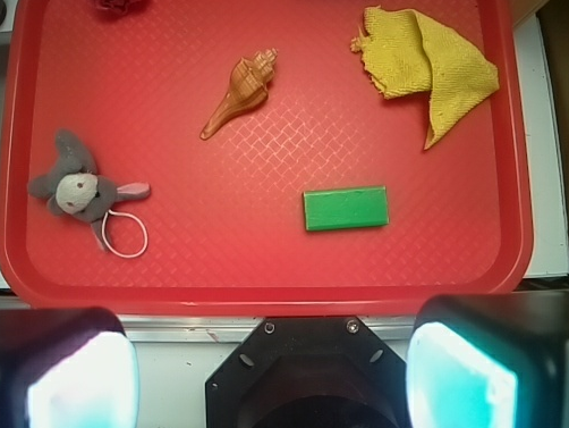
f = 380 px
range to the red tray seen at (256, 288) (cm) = 28
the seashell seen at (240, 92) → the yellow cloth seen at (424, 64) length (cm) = 14
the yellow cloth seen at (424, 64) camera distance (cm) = 28
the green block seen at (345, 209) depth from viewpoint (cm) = 28
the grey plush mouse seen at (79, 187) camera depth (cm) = 26
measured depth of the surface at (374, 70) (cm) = 29
